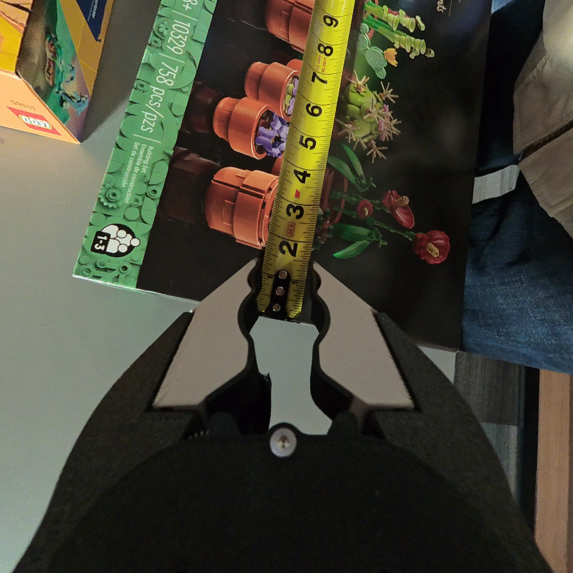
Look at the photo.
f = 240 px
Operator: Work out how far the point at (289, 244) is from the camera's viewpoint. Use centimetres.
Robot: 14.7 centimetres, roughly.
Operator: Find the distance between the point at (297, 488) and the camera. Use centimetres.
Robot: The depth is 4.5 centimetres.
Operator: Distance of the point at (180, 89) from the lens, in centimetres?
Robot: It's about 14.9 centimetres away.
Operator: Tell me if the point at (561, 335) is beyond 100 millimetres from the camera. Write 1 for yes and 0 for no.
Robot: 1
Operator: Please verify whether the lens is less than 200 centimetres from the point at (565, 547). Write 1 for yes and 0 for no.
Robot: 1
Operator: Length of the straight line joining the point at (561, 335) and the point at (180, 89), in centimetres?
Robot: It's about 33.3 centimetres.
